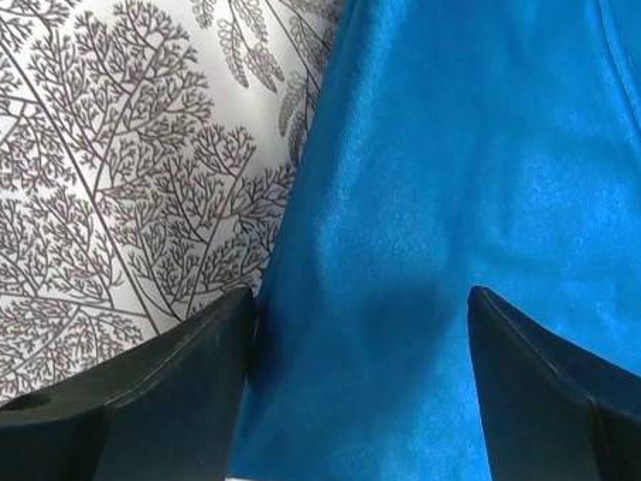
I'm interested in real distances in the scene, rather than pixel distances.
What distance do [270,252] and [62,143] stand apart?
61 mm

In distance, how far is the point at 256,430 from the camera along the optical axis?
156mm

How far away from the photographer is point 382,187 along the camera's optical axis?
0.491 feet

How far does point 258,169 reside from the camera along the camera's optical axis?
155mm

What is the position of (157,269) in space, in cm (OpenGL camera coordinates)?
(-4.4, -0.8, -15.6)

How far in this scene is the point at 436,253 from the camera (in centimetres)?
15.7

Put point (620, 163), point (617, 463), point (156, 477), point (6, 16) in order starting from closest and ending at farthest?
1. point (617, 463)
2. point (156, 477)
3. point (6, 16)
4. point (620, 163)

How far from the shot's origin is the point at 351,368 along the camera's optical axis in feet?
0.514

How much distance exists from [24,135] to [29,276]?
0.120 feet

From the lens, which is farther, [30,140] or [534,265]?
[534,265]

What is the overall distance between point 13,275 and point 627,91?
18.3 centimetres

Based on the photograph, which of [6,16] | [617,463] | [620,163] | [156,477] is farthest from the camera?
[620,163]

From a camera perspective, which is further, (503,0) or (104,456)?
(503,0)

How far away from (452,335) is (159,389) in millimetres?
98

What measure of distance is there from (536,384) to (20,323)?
13.1cm

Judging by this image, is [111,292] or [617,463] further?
[111,292]

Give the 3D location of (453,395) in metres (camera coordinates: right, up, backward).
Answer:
(0.040, -0.046, -0.164)

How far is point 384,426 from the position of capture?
16.2cm

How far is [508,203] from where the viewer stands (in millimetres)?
161

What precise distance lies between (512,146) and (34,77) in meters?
0.130

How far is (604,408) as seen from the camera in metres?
0.067

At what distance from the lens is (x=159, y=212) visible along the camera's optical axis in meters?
0.153

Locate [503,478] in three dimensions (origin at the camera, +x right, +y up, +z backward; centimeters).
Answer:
(3.7, -4.8, -11.0)
